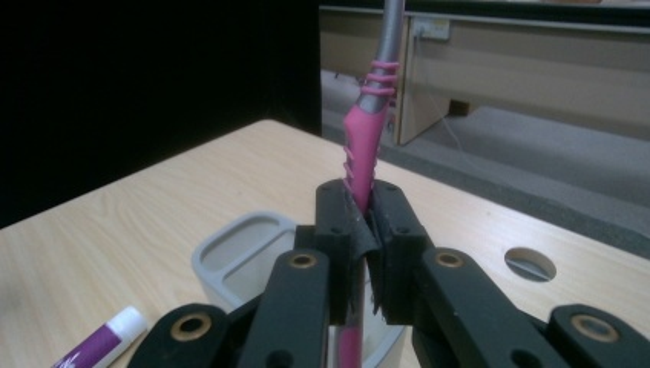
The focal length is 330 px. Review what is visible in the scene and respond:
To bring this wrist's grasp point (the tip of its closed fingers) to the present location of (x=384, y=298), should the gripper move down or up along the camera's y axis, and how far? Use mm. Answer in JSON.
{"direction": "down", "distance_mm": 21}

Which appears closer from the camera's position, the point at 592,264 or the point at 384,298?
the point at 384,298

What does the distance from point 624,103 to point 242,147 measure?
1.360 meters

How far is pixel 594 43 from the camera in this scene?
1.159 metres

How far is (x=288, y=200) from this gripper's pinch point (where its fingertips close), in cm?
36.4

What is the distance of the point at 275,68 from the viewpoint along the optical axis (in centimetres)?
117.3

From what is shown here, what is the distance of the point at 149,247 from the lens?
0.403 metres

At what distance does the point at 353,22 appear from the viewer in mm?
1764

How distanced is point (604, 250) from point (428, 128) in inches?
67.98

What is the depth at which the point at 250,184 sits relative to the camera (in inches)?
20.00

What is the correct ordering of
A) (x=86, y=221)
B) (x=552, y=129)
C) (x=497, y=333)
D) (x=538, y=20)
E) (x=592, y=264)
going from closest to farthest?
(x=497, y=333)
(x=592, y=264)
(x=86, y=221)
(x=538, y=20)
(x=552, y=129)

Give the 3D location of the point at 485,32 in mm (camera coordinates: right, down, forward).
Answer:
(663, -622, 1365)

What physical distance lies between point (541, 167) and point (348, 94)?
1407 millimetres

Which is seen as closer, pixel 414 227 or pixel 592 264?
pixel 414 227

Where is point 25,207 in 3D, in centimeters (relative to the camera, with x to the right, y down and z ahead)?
(-65.4, 5.3, 72.4)

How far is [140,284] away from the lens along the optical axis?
35.8cm

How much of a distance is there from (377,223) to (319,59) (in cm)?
136.0

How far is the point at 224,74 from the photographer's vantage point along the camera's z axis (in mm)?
1022

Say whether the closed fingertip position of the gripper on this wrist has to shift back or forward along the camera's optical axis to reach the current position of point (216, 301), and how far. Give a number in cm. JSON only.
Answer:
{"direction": "forward", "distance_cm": 11.2}

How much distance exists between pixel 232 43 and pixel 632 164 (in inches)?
75.64

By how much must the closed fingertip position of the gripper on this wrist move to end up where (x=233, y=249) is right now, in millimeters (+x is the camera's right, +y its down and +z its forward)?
(-79, 44, 145)

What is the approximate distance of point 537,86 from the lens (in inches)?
52.38

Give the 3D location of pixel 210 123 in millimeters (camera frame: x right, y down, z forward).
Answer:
(-352, -187, 1033)

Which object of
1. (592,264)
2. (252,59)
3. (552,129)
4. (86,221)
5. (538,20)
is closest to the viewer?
(592,264)

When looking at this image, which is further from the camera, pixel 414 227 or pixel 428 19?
pixel 428 19

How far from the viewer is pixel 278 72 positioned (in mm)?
1192

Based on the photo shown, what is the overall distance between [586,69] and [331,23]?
1221mm
